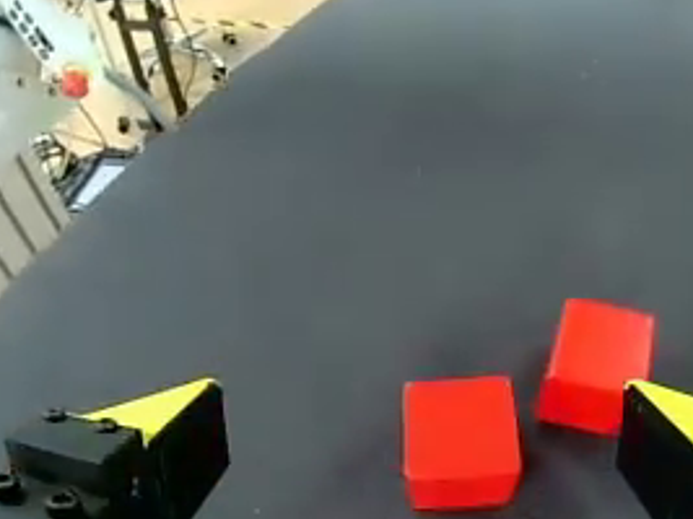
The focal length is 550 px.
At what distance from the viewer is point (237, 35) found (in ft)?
7.118

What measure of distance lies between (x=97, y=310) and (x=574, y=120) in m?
0.258

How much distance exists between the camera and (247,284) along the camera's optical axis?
226 mm

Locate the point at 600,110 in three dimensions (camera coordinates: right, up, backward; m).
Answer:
(0.141, 0.082, -0.274)

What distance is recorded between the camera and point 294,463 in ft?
0.562

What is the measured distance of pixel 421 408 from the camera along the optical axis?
14.5 cm

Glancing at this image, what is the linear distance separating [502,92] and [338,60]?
11.3cm

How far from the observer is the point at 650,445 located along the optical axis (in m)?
0.084

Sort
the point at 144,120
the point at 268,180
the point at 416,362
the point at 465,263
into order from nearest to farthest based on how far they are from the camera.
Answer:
the point at 416,362
the point at 465,263
the point at 268,180
the point at 144,120

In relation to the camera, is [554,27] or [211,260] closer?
[211,260]

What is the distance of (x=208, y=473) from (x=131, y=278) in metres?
0.153

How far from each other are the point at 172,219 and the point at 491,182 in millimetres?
155

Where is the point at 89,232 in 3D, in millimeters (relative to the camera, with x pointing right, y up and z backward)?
(-134, 11, -263)

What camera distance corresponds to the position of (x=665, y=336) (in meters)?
0.178

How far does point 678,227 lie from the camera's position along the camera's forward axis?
21.1 cm

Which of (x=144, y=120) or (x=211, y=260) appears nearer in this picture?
(x=211, y=260)

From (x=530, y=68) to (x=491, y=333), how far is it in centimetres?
19.7

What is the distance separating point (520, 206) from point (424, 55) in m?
0.153

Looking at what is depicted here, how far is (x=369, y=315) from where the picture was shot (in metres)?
0.207

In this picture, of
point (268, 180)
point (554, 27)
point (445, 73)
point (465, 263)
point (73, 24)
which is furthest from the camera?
point (73, 24)

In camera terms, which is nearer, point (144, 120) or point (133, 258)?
point (133, 258)

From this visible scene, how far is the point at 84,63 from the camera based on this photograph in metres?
0.438

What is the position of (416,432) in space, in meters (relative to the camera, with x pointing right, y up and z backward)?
(0.017, -0.046, -0.140)
